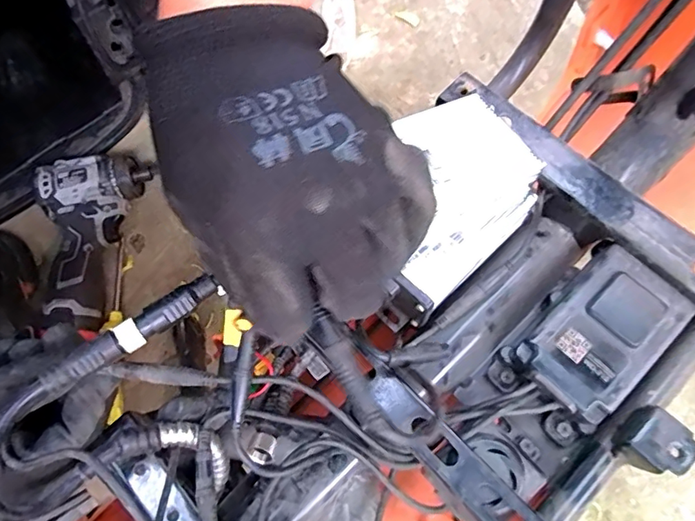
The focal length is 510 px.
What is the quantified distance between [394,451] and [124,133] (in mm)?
491

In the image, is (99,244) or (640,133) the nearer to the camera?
(640,133)

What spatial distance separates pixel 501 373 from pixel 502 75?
209 millimetres

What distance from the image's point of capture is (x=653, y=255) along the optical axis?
0.301 metres

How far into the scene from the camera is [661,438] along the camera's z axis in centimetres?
26.4

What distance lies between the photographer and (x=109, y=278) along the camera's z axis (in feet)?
1.769

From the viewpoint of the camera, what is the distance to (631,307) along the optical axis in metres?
0.296

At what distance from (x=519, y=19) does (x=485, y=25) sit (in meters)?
0.043

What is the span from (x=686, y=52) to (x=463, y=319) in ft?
0.653

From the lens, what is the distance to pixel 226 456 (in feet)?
0.923

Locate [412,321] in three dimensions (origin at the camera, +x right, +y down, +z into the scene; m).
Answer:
(0.040, 0.038, 0.321)

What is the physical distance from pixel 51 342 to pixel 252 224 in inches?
6.46

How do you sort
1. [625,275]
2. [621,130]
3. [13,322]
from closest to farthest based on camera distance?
[625,275], [621,130], [13,322]

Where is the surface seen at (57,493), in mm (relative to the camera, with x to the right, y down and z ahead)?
(-133, 107, 226)

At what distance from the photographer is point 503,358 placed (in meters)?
0.310

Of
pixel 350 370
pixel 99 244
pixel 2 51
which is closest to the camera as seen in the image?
pixel 350 370

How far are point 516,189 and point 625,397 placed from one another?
128 mm

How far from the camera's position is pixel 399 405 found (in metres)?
0.278

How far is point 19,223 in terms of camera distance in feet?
1.806

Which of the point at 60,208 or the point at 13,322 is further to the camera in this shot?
the point at 60,208

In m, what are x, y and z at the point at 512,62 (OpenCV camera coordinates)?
(0.115, -0.139, 0.364)

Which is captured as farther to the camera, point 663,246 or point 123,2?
point 123,2

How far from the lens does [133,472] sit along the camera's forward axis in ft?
0.862
